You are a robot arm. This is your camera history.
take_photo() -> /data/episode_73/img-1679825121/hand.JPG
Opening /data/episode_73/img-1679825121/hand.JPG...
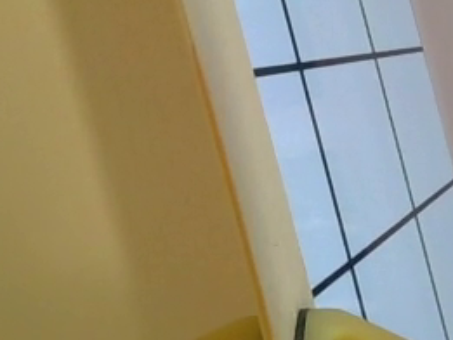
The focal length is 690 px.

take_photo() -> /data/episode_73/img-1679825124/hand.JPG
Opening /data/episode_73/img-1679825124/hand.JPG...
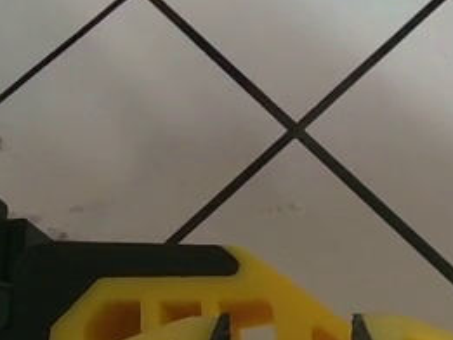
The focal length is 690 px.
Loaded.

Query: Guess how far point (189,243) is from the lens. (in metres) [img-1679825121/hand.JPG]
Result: 0.108 meters.
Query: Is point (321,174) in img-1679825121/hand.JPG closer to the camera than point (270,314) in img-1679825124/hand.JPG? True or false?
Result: False.
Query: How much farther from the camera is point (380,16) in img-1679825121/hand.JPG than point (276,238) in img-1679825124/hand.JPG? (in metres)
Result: 0.214 meters.
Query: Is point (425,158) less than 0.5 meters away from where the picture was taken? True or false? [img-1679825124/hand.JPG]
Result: True.
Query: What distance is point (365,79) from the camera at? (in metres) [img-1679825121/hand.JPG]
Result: 0.394 meters.
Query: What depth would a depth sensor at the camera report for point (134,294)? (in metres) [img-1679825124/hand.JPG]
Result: 0.126 meters.
